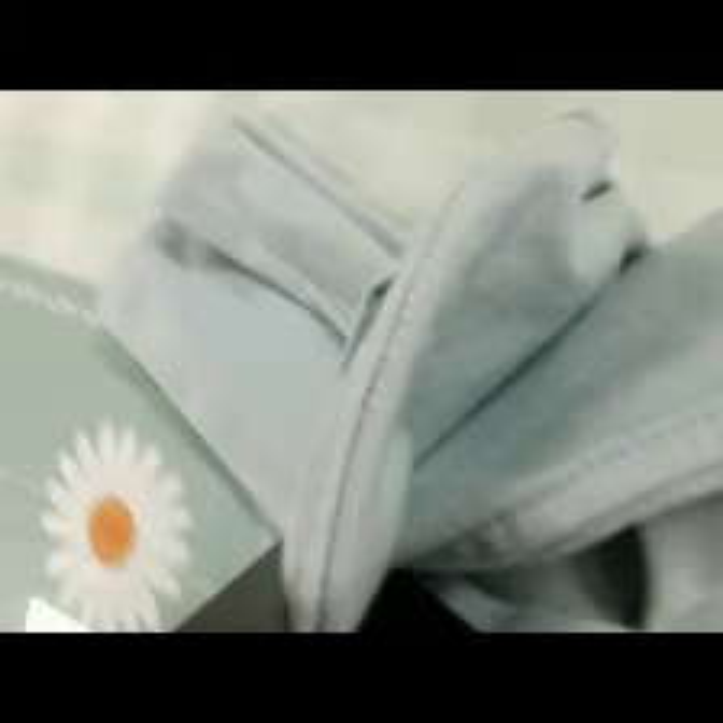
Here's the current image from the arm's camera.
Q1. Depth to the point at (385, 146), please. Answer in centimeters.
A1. 36.8 cm

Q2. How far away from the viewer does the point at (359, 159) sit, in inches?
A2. 14.7 in

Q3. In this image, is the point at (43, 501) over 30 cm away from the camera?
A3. yep

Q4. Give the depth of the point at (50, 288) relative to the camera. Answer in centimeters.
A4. 46.3 cm

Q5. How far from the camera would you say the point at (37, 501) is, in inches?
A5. 18.0 in

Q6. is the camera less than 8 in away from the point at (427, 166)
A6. nope

